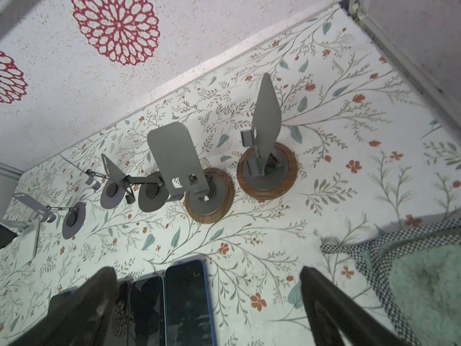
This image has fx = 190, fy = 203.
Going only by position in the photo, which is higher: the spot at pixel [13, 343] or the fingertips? the fingertips
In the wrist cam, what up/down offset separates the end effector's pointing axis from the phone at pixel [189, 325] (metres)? 0.208 m down
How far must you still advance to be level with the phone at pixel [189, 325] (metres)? approx. 0.085 m
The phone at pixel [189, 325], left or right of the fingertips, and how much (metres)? 0.028 m left
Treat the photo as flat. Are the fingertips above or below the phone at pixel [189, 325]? above
